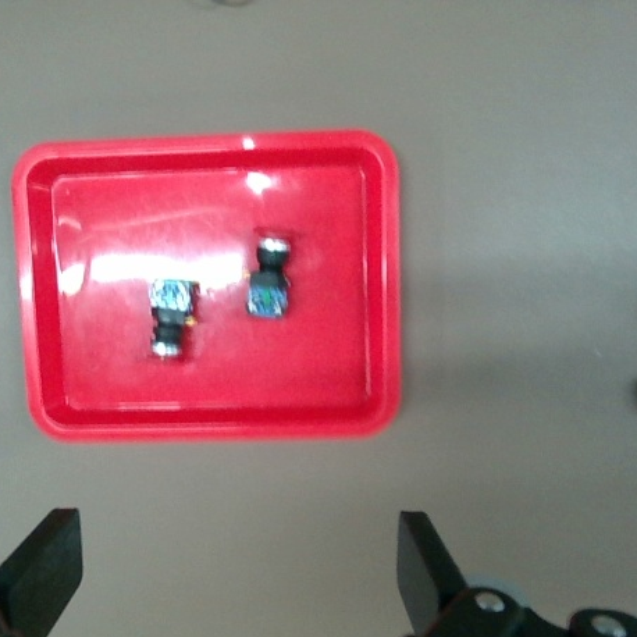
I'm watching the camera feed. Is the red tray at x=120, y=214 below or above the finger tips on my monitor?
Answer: Above
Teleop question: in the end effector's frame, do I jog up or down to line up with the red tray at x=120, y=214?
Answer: Up
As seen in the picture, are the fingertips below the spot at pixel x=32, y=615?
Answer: No
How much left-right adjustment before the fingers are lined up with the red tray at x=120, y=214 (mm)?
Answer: Left by 131 millimeters
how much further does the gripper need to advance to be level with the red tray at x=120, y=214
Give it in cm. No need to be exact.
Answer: 34 centimeters
